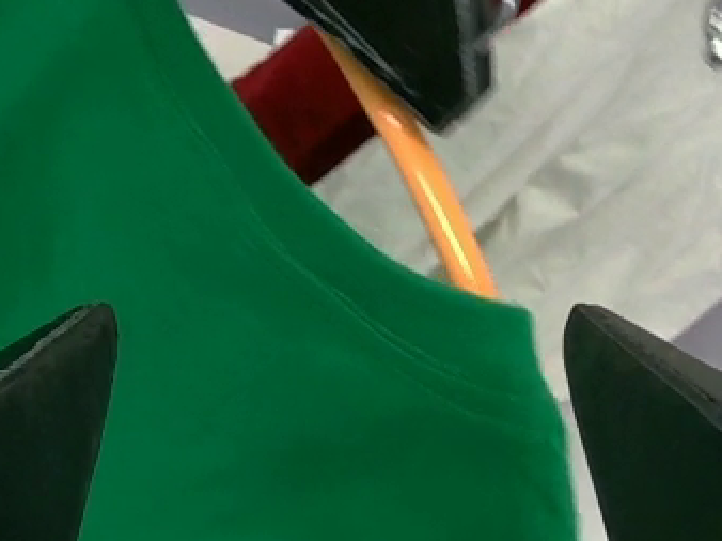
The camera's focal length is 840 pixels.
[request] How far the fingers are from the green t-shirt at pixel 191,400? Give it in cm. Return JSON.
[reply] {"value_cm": 9.0}
